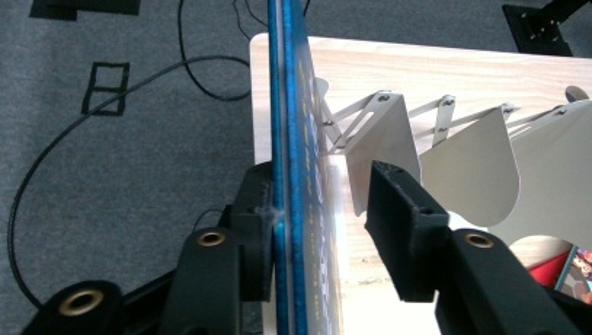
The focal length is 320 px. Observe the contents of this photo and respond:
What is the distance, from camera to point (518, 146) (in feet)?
1.16

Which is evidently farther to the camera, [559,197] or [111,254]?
[111,254]

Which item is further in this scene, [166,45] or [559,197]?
[166,45]

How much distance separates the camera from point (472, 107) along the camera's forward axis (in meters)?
0.47

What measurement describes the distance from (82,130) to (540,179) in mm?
1123

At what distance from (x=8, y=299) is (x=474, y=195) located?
107.4 centimetres

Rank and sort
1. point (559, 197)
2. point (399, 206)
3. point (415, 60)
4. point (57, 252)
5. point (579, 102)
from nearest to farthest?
point (399, 206) < point (579, 102) < point (559, 197) < point (415, 60) < point (57, 252)

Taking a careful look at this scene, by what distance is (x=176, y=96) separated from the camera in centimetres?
106.2

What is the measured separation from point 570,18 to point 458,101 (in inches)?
71.52

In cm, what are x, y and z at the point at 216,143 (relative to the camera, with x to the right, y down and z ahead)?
(-26.2, -7.9, 103.7)

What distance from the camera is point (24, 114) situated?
3.120ft

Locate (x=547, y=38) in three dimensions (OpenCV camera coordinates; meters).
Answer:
(1.243, -0.636, 1.541)

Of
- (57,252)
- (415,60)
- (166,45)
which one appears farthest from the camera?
(166,45)

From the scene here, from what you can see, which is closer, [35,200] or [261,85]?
[261,85]

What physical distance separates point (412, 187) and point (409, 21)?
1.58 m

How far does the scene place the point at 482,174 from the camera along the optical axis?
0.29m

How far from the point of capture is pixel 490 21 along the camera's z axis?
1539 mm

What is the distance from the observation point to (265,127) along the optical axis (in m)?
0.39

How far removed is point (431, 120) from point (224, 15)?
1.12m

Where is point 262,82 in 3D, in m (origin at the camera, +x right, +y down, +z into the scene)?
(-0.043, -0.110, 0.409)

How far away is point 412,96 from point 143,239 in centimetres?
81.5

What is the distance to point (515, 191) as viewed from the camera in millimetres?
259

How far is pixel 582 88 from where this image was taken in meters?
0.54
